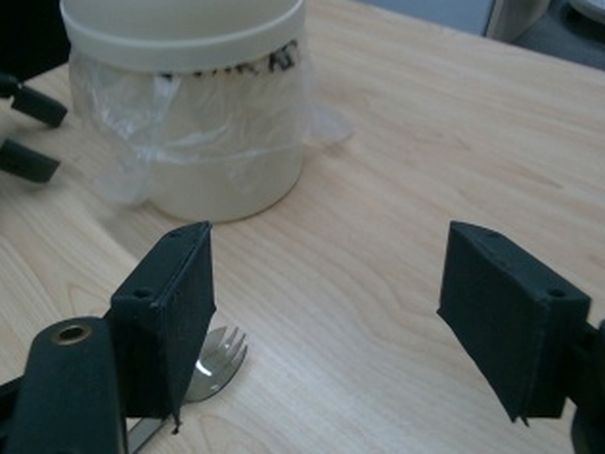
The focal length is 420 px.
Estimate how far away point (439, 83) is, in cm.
40.4
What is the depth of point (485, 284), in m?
0.09
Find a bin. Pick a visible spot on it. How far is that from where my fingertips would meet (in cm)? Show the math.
Where the fingertips would meet: at (326, 256), depth ≈ 11.2 cm
Bin: at (184, 100), depth ≈ 21.9 cm
Ahead = object depth - fingertip depth = 21.9 - 11.2 = 10.7 cm
Right of the fingertips ≈ -6.6 cm
Down from the fingertips ≈ -7.4 cm
Straight-line distance = √(ahead² + right² + down²) = √(10.7² + (-6.6)² + (-7.4)²) = 14.6 cm
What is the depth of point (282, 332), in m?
0.24
